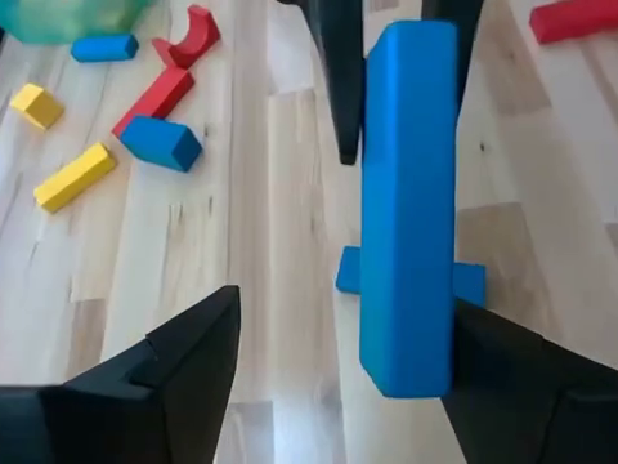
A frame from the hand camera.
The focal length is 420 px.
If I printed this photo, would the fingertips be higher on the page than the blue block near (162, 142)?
No.
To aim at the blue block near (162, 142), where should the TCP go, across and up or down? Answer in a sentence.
Before approaching the blue block near (162, 142), the arm must first move 0.120 m to the left and 0.010 m up.
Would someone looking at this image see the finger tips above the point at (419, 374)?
Yes.
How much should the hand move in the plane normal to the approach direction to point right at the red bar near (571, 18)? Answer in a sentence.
To line the gripper up with the red bar near (571, 18) in its own frame, it should move 0.209 m to the right and 0.106 m up.
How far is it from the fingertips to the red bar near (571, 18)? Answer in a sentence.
The red bar near (571, 18) lies roughly 0.358 m from the fingertips.
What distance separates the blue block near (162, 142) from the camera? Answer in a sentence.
The estimated depth of the blue block near (162, 142) from the camera is 0.348 m.
